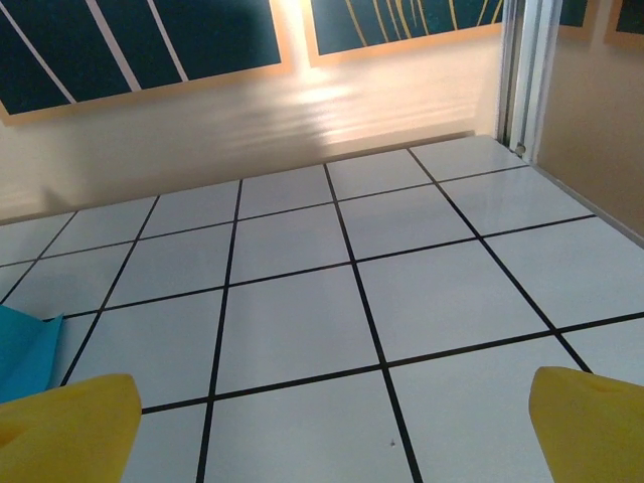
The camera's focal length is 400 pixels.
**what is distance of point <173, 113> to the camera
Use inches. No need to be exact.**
18 in

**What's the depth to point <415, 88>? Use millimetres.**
470 mm

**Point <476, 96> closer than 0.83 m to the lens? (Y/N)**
Y

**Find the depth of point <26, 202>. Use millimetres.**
486 mm

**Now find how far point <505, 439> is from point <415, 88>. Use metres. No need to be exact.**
0.40 m

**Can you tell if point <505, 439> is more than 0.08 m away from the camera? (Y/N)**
Y

